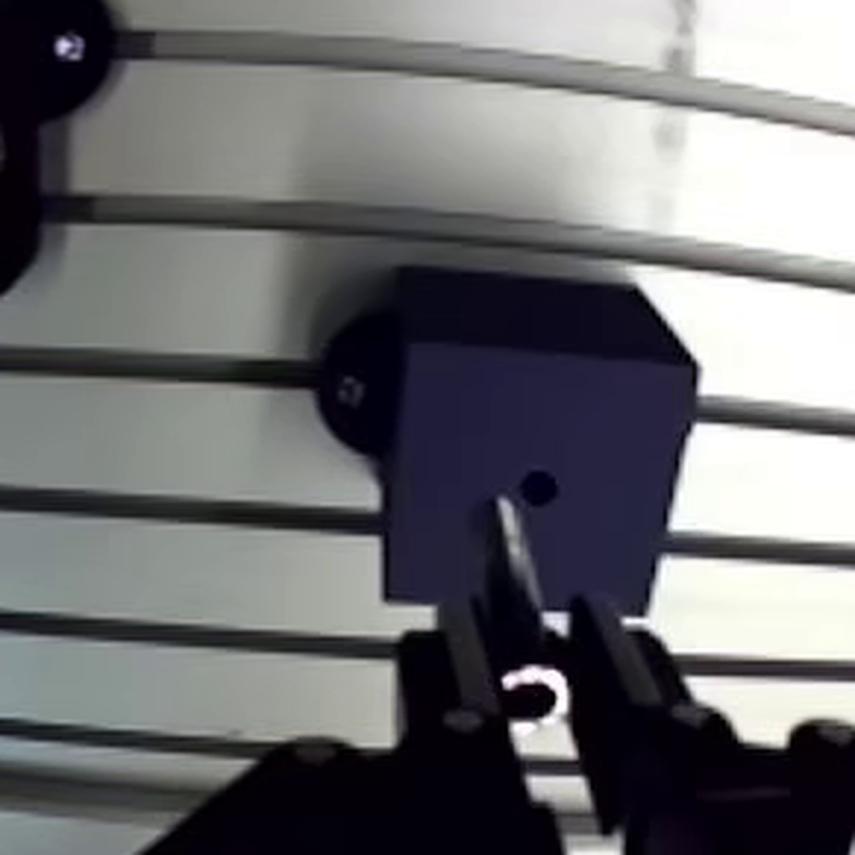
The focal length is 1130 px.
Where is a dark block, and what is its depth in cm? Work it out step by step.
Pixel: (547, 371)
Endpoints: (394, 433), (684, 448)
Apparent span = √((684 − 394)² + (448 − 433)²) = 290 px
Real span ≈ 7.5 cm
Distance from the camera = focal length × real span / apparent span = 1130 × 7.5 / 290 = 29.2 cm
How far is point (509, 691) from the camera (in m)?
0.16
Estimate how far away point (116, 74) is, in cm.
30.4
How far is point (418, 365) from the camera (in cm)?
27.1
